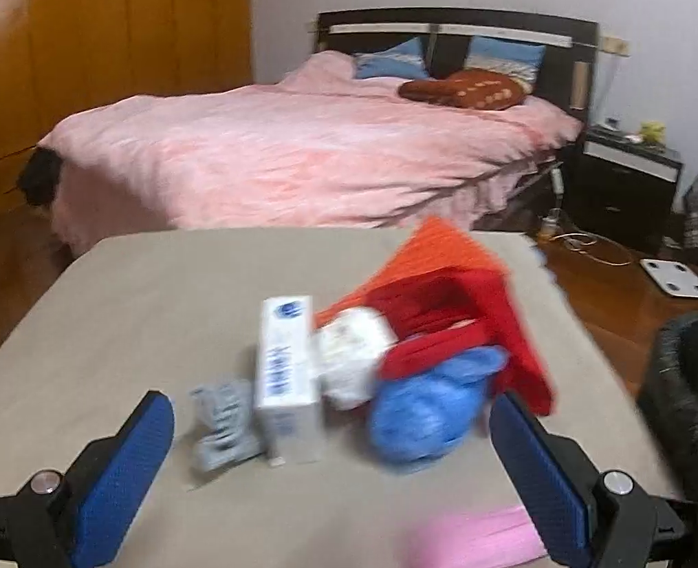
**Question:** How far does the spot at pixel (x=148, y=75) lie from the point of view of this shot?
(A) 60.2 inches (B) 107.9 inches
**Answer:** (B)

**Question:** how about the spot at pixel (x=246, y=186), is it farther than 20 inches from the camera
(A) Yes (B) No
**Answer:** (A)

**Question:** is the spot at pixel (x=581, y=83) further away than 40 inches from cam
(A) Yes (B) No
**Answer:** (A)

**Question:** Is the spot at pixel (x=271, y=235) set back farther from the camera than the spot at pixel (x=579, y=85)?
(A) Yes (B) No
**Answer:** (B)

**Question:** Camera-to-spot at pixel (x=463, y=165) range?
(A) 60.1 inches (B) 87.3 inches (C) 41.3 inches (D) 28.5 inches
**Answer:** (C)

